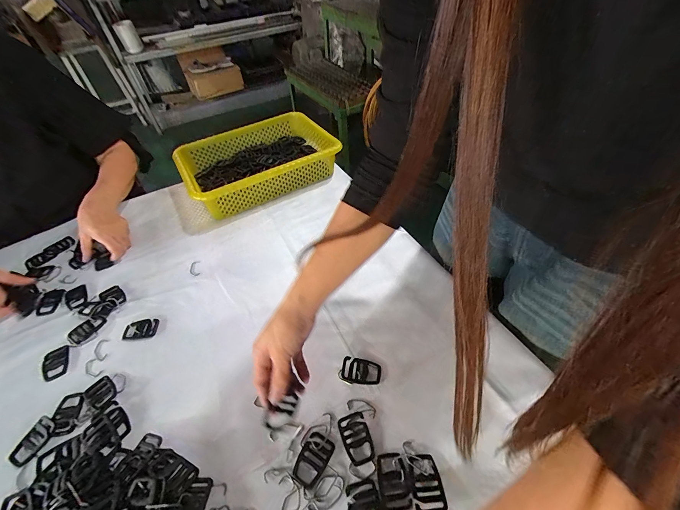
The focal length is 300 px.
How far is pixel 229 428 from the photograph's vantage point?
403mm

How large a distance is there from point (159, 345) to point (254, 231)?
0.922 ft

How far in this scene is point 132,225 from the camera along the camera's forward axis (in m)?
0.657

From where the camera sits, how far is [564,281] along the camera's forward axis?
0.379m

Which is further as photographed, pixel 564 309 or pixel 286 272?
pixel 286 272

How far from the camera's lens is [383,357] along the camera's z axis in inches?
17.88

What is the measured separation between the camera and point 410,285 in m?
0.533

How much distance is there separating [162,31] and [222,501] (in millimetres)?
2543

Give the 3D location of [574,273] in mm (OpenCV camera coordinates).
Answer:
(278, 23, 362)

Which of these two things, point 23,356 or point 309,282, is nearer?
point 309,282

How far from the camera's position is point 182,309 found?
0.529m

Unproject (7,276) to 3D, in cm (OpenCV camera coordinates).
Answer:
(-58.9, 3.8, 53.8)

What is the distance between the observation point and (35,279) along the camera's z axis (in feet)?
1.868

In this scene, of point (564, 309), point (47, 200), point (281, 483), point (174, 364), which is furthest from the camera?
point (47, 200)

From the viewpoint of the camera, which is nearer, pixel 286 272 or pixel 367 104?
pixel 286 272

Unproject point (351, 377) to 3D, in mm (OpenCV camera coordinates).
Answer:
(17, 173, 431)

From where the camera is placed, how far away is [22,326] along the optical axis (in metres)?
0.513

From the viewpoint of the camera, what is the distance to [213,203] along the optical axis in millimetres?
635

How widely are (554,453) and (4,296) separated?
809mm

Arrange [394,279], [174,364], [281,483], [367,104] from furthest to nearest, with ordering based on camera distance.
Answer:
[367,104], [394,279], [174,364], [281,483]

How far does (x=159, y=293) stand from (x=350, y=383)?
1.246ft

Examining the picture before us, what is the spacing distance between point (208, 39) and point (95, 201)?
7.347 feet

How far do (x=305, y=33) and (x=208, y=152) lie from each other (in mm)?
1698
